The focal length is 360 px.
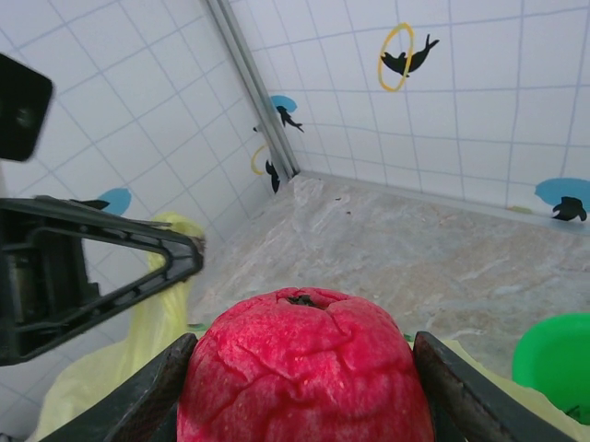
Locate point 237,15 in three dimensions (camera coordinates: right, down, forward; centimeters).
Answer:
(-11.5, -38.9, 67.3)

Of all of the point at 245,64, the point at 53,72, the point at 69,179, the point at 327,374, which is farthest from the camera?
the point at 245,64

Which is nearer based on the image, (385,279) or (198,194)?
(385,279)

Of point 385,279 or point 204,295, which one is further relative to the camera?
point 204,295

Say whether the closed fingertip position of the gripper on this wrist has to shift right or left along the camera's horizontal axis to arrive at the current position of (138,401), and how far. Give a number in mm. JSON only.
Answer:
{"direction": "left", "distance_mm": 30}

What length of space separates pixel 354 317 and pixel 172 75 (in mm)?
679

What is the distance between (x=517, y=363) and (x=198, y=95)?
2.151 feet

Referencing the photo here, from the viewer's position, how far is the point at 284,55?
0.671 meters

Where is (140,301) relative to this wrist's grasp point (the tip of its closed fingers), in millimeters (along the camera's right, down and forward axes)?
(-71, 0, 61)

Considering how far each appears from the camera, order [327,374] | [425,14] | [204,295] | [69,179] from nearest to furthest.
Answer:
[327,374], [425,14], [69,179], [204,295]

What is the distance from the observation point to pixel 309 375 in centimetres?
7.0

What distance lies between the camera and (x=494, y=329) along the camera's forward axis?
17.14 inches

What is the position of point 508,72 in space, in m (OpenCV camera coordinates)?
(0.264, -0.188, 0.448)

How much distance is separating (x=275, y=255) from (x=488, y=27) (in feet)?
1.544

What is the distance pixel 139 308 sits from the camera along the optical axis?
0.165 m

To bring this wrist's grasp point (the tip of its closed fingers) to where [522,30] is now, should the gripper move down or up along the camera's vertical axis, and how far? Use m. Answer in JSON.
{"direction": "up", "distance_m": 0.254}

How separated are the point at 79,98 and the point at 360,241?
0.506 meters

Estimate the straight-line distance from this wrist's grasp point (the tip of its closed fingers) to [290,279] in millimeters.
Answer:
524

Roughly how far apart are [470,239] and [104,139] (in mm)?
607

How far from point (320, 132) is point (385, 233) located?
0.269 m

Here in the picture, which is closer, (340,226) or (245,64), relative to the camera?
(340,226)

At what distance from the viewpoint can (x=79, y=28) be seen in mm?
534

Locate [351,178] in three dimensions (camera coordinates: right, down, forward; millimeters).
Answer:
(116, -95, 790)

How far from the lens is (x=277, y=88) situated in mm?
746

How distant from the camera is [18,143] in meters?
0.165

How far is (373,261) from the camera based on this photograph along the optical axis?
58.1 centimetres

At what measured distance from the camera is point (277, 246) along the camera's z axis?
2.266ft
